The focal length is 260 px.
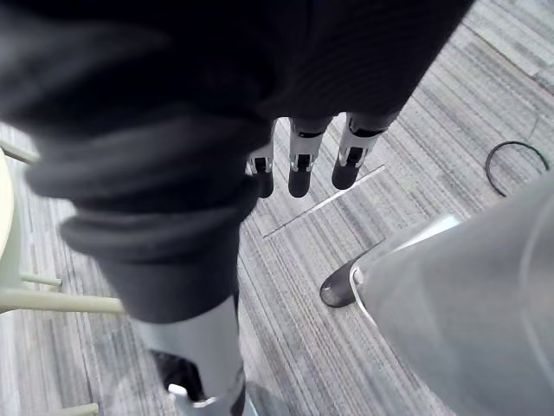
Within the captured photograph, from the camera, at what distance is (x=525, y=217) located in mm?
140

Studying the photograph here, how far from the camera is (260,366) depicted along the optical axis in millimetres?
533

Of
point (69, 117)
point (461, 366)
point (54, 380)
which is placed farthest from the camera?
point (54, 380)

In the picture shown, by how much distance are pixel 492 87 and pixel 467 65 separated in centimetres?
7.7

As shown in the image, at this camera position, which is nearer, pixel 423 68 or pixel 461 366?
pixel 423 68

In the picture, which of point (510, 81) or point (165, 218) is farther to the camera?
point (510, 81)

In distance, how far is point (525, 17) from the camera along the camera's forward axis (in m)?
0.555

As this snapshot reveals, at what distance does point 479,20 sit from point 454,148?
0.335m

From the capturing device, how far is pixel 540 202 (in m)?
0.135

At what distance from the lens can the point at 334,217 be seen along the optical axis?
56.7 centimetres

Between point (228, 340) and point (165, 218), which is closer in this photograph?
point (165, 218)

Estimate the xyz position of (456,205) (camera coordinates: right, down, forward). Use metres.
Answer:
(0.355, -0.024, 0.498)

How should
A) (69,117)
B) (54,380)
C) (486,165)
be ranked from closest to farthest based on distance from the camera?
(69,117)
(486,165)
(54,380)

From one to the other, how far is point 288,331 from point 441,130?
0.524 metres

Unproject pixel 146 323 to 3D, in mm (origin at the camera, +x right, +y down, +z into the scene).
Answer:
(-29, 25, 63)

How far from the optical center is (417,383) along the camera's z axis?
446 mm

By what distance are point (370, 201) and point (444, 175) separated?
146 millimetres

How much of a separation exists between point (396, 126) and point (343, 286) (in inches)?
14.61

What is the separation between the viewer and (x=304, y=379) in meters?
0.501

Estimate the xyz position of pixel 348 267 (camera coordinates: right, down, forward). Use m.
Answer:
(0.155, 0.096, 0.517)

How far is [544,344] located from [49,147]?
0.681 ft

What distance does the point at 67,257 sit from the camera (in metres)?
0.800

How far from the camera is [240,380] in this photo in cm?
8.6
